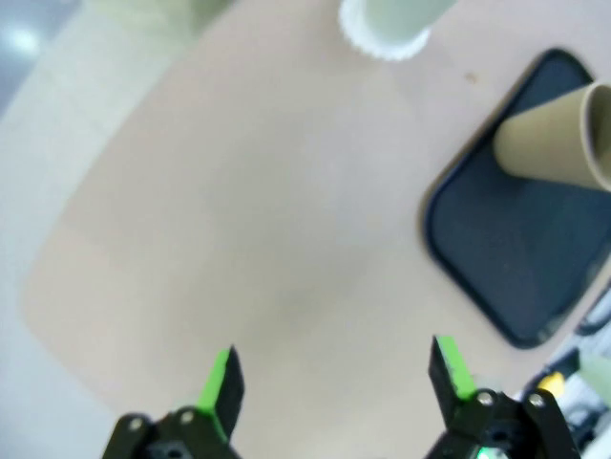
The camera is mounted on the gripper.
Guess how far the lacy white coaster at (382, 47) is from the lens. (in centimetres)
32.1 centimeters
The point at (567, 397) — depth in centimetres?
56.0 centimeters
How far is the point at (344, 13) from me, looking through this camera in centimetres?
31.6 centimeters
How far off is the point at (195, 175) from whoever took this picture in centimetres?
33.9 centimeters
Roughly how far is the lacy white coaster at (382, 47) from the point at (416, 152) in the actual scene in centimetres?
11.7 centimeters
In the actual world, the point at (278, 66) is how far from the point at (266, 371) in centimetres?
32.8 centimeters
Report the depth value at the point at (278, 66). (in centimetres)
32.5 centimeters
